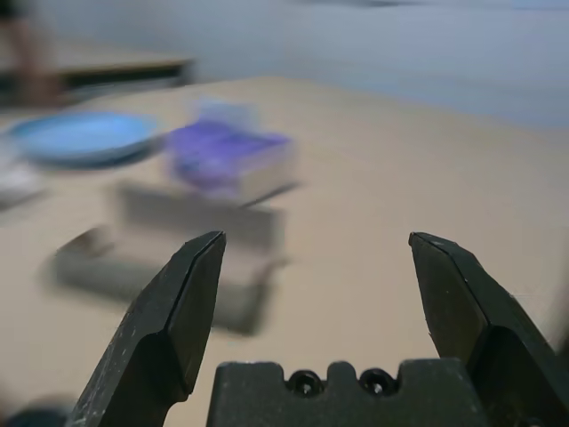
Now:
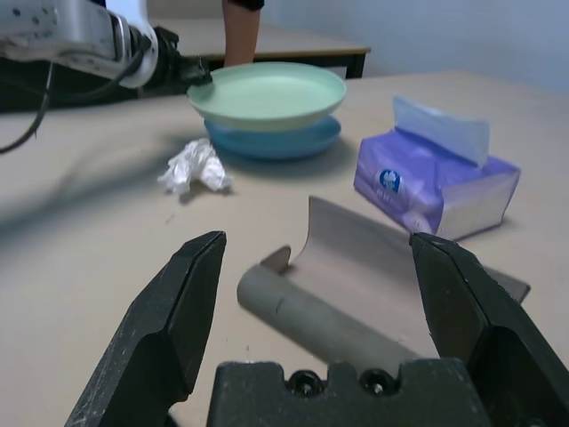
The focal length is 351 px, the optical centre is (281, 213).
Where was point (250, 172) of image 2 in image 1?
[66, 176]
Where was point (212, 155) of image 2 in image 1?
[17, 162]
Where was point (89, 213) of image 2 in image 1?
out of view
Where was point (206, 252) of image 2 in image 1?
on the gripper
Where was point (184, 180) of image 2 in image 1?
out of view
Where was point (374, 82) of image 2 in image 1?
[195, 88]
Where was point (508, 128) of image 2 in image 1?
[305, 117]
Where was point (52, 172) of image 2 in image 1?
out of view
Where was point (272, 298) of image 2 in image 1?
[87, 267]
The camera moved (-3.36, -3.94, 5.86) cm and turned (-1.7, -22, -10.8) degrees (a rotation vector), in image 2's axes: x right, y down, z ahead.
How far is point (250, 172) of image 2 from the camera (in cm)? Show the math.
In image 1: (66, 176)
Lens distortion: small
Corrected for the turn = (66, 176) rotated by (1.7, 22, 10.8) degrees = (231, 148)
Disparity in y = 148 - 172 = -24 px
Pixels from centre = 148 - 213 = -65 px
Depth = (focal length * move down - pixels from centre * move ahead) / disparity = (351 * (-3.94) - (-65) * 5.86) / (-24) = (-1382.94 - (-380.9)) / (-24) = -1002.04 / (-24) = 41.8 cm
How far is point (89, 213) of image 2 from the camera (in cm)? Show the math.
In image 1: out of view, so can't triangulate
Depth: about 31.5 cm
